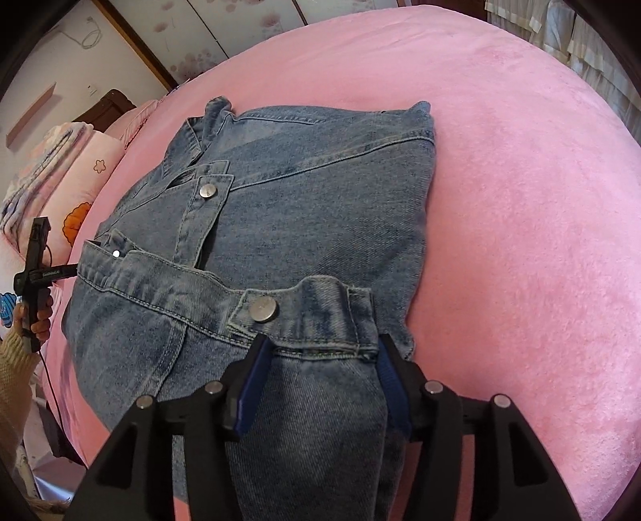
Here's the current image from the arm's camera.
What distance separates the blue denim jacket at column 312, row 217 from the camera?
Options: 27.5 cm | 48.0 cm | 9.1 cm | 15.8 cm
15.8 cm
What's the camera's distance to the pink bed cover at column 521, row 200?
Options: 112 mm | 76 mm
112 mm
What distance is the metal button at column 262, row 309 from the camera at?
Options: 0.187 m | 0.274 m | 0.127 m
0.127 m
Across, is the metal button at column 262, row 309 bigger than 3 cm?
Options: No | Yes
No
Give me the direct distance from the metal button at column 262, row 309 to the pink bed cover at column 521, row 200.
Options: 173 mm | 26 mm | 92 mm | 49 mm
173 mm
